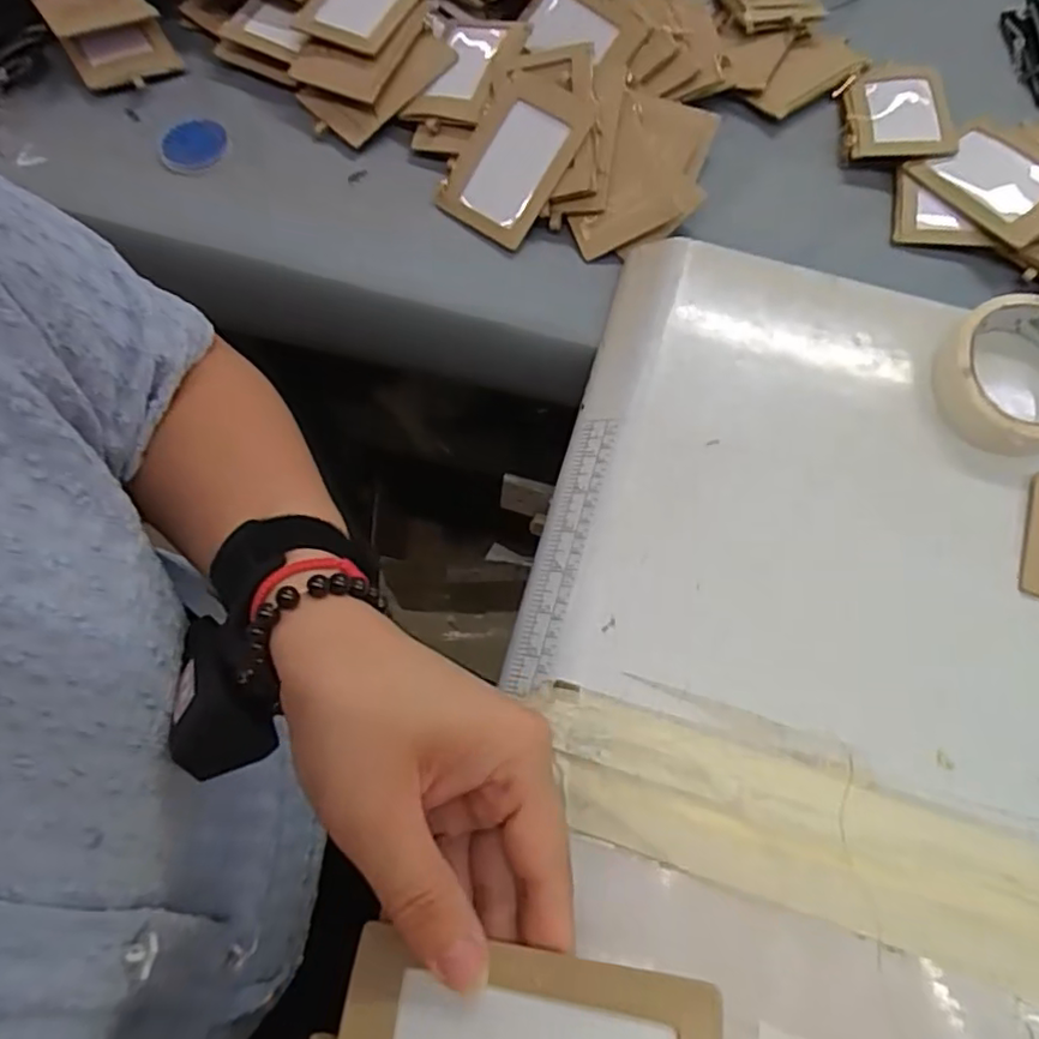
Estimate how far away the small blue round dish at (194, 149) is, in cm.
53.0
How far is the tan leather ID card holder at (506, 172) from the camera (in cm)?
50.7
